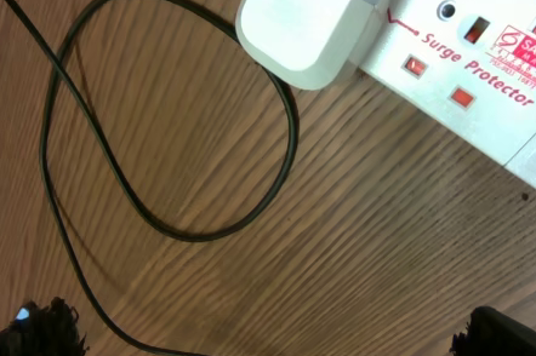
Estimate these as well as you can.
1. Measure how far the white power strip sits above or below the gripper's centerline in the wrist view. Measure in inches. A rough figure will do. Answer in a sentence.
According to the wrist camera, the white power strip sits relative to the claw's center line at 2 inches up.
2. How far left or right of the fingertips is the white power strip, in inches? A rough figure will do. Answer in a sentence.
The side-to-side move that centers the gripper on the white power strip is 3 inches to the right.
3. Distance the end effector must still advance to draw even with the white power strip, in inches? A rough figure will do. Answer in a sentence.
The along-axis distance from the fingertips to the white power strip works out to 3 inches.
